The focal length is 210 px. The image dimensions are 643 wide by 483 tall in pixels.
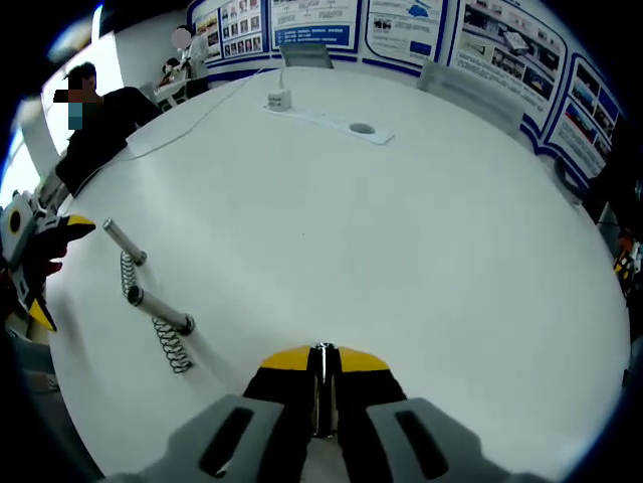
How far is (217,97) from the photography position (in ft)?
1.478

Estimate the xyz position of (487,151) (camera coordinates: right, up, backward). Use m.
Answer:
(0.340, 0.203, -0.312)

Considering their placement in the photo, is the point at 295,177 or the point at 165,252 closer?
the point at 165,252

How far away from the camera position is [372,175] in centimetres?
21.8

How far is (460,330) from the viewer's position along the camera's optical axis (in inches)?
4.95

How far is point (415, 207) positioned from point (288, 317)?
0.153 m

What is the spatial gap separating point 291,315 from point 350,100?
0.454 meters

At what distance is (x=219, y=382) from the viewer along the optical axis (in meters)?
0.103

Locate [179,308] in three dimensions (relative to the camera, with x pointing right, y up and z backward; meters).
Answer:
(-0.110, -0.045, -0.128)

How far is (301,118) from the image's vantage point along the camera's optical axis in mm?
308

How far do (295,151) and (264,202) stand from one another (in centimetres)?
9.6

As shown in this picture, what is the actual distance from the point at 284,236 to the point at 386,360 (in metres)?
0.118

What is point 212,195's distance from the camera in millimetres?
195

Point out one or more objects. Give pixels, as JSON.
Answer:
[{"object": "pin", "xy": [322, 386]}]

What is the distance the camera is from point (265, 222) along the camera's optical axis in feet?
0.576

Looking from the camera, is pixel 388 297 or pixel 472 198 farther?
pixel 472 198

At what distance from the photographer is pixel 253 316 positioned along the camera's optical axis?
13.1 centimetres

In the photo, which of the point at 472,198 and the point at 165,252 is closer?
the point at 165,252
